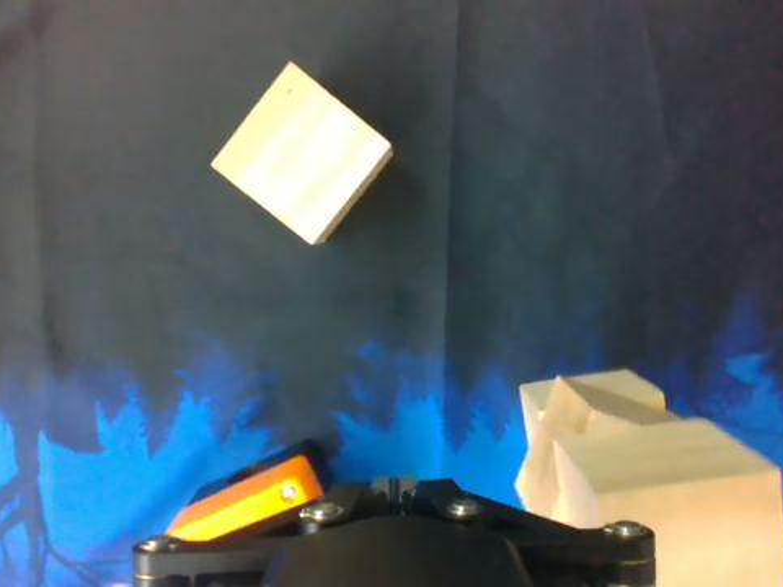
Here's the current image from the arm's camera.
How broad is the block at (302, 157) (cm)?
Answer:
6.2
What depth would a depth sensor at the camera report for the block at (302, 157) (cm)?
Answer:
34.0
